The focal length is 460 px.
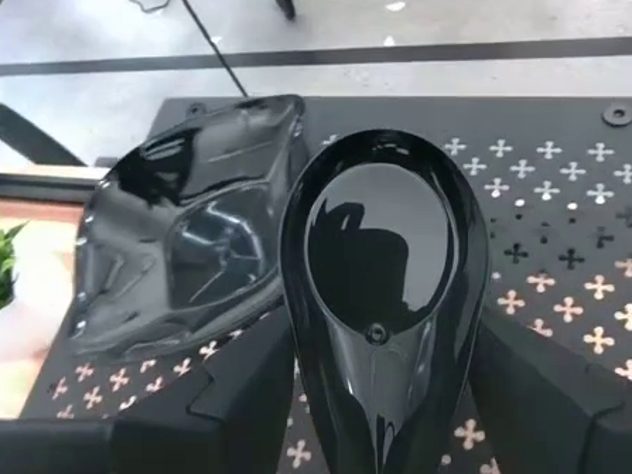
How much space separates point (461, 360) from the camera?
93mm

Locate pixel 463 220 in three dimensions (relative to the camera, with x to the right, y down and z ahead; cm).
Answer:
(3.2, -0.4, 9.7)

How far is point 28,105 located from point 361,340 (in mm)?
2313

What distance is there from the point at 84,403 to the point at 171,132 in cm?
10.2

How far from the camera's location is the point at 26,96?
79.44 inches

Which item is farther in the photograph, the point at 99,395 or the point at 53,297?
the point at 53,297

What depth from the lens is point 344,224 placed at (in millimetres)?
102

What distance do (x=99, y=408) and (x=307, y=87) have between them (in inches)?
59.22

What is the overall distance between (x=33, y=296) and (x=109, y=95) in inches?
69.36

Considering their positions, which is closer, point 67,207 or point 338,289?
point 338,289

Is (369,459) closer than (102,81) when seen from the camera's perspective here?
Yes

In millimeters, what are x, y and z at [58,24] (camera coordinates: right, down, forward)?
(-1189, -983, 2193)

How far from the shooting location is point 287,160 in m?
0.152

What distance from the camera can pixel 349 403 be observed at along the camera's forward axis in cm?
9.3

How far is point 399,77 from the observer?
145.8 centimetres

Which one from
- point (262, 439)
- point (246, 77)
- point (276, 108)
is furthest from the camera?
point (246, 77)

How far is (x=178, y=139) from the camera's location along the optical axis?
161mm

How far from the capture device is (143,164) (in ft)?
0.524

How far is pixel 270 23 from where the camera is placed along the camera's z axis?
5.782 feet

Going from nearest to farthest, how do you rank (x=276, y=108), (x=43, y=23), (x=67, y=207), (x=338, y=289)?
(x=338, y=289) → (x=276, y=108) → (x=67, y=207) → (x=43, y=23)

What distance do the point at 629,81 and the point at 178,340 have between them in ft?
4.803

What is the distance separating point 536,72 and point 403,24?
490mm

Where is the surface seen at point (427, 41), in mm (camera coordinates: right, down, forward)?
(367, -637, 1488)
